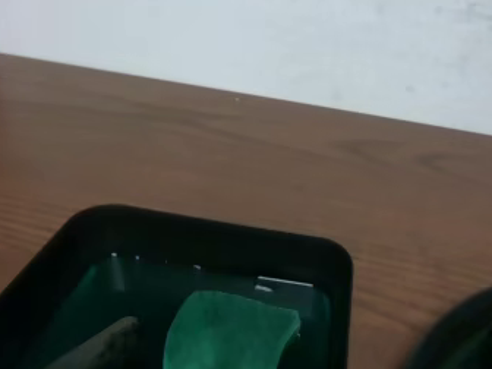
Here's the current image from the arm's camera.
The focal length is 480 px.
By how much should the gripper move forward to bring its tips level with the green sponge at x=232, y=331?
13.1 centimeters.
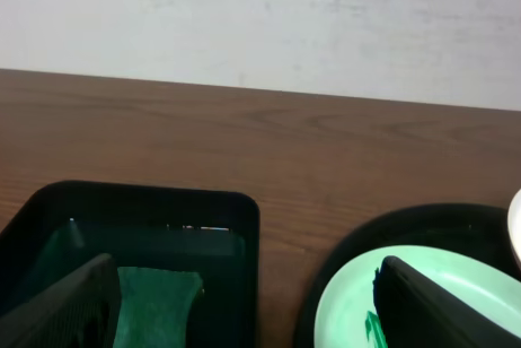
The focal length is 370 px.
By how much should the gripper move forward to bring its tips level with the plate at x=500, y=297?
12.4 centimeters.
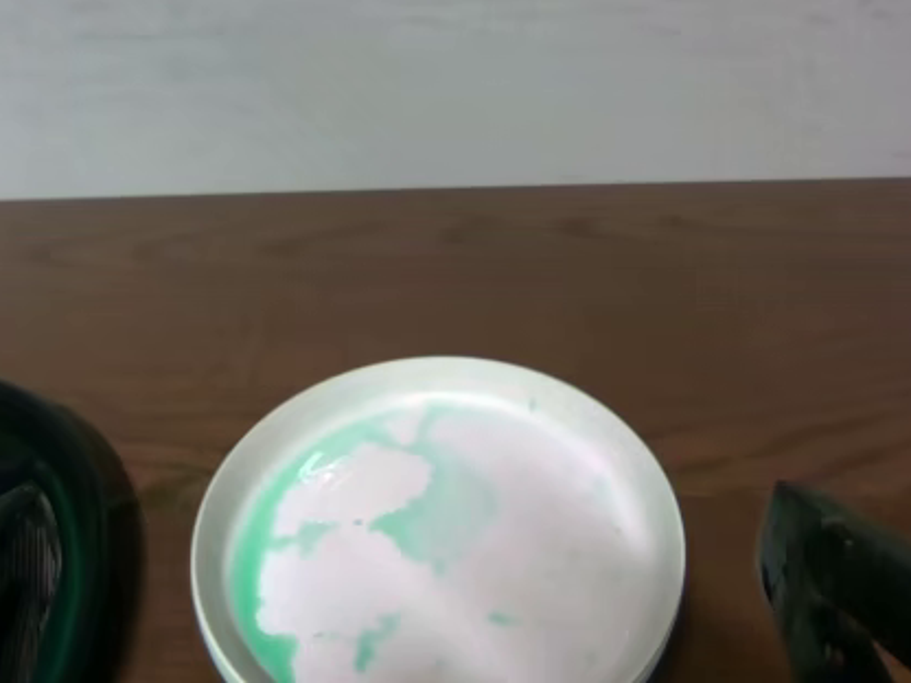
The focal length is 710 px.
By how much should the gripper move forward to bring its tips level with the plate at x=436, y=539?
14.8 centimeters.
